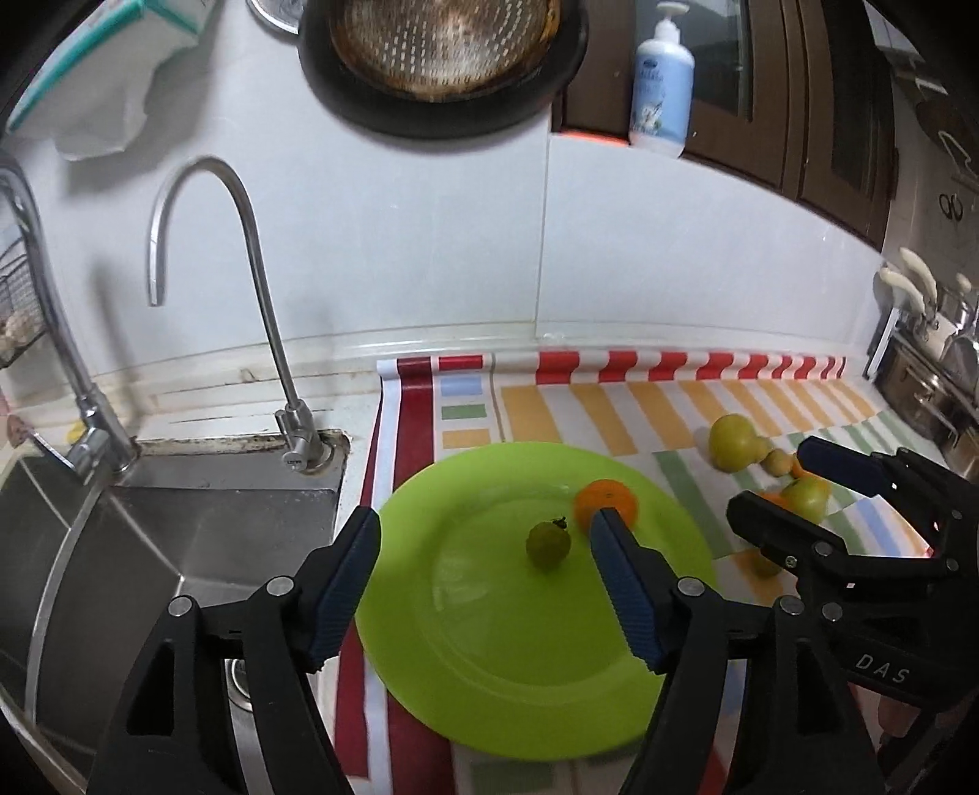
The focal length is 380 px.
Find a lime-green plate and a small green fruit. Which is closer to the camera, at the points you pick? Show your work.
Lime-green plate: pixel (489, 666), depth ~ 16.5 cm
Small green fruit: pixel (549, 543), depth ~ 21.3 cm
Depths: 16.5 < 21.3
Answer: lime-green plate
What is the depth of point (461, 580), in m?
0.208
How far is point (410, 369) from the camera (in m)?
0.350
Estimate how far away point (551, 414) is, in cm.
34.5
